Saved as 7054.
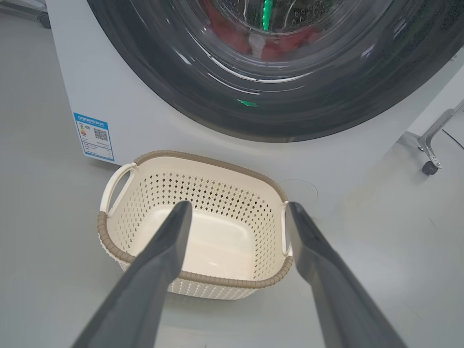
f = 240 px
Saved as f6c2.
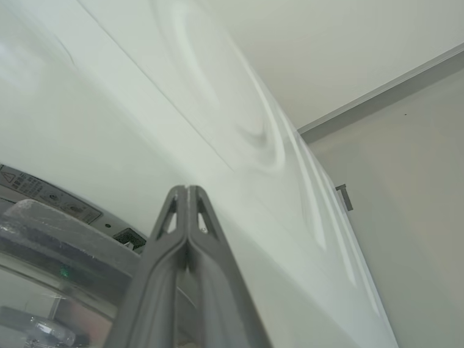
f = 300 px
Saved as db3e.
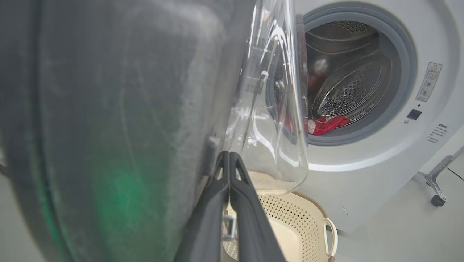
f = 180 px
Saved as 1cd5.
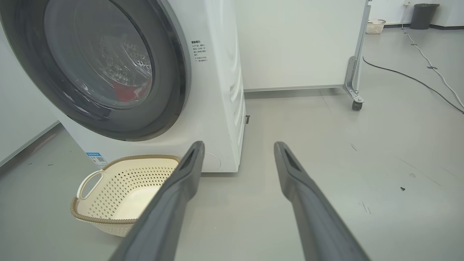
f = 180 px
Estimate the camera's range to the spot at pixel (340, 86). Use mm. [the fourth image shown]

The spot at pixel (340, 86) sits about 1036 millimetres away.

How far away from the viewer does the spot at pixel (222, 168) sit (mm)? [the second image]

Looks like 217 millimetres.

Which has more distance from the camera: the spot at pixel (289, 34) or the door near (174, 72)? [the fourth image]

The spot at pixel (289, 34) lies farther out.

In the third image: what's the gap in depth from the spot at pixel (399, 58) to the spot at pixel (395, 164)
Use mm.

By about 91 millimetres.

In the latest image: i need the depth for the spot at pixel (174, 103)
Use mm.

It's about 455 millimetres away.

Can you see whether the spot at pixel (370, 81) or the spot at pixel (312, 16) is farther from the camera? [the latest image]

It would be the spot at pixel (370, 81).

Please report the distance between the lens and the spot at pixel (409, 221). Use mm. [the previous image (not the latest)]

It's about 767 millimetres away.

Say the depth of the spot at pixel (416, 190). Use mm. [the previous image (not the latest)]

Somewhere near 974 millimetres.

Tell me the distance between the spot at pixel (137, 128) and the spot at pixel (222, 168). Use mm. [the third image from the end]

Around 79 millimetres.

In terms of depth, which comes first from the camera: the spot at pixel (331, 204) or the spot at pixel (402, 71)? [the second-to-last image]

The spot at pixel (402, 71) is closer to the camera.

